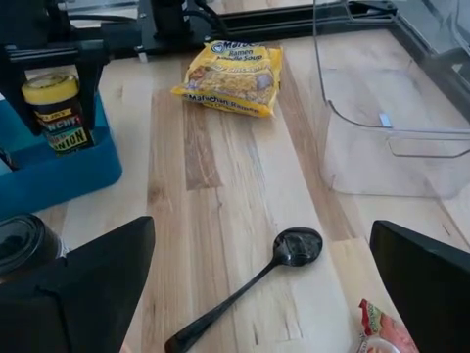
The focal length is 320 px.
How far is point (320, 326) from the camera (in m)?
0.260
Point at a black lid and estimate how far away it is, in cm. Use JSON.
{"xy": [10, 249], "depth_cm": 20.0}
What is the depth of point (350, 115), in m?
0.416
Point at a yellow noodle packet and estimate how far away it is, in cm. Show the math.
Pixel: (233, 72)
Opposite edges: (189, 68), (278, 84)
Size in the image = sqrt((278 - 189)**2 + (84 - 68)**2) = 90 px
Real size ~ 12.7 cm
Depth = focal length * real size / size in the image = 320 * 12.7 / 90 = 45.2 cm
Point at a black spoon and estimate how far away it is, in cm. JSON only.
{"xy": [297, 246], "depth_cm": 29.5}
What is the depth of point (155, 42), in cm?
50.7
